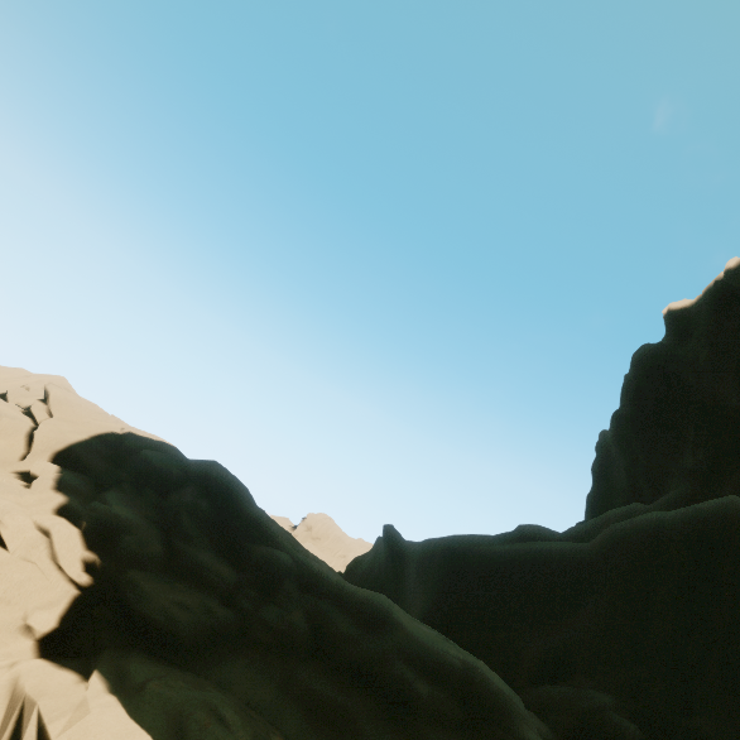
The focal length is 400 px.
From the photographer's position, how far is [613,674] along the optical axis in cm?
1067

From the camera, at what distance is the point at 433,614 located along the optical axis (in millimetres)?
15314

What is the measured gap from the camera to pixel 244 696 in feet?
22.9

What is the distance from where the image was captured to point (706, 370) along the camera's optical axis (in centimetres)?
2012

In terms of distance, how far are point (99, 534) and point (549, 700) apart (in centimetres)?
1186

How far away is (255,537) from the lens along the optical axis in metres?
10.8

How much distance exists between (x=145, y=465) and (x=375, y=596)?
6933mm

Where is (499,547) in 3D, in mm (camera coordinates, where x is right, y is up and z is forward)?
(5135, -7048, 15843)

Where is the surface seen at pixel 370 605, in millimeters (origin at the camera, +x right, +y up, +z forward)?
(22, -5962, 10140)

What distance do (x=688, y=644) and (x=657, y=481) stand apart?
13.2 meters

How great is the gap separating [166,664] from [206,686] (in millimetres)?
792

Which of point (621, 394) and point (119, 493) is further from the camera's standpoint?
point (621, 394)

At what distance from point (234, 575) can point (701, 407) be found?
2224 centimetres

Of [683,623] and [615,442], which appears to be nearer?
[683,623]

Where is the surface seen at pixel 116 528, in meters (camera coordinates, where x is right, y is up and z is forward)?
(-5.09, -3.21, 8.19)

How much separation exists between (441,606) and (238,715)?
11.2 m

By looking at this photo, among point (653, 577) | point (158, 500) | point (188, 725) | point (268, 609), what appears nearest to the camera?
point (188, 725)

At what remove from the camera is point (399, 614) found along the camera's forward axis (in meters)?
10.1

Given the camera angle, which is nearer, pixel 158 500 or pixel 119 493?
pixel 119 493

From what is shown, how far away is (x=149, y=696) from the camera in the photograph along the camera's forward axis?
5.65m

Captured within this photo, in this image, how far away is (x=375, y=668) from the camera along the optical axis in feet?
27.1

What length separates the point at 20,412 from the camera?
35.2ft

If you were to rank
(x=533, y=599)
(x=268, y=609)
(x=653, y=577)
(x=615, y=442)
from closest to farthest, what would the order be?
(x=268, y=609)
(x=653, y=577)
(x=533, y=599)
(x=615, y=442)
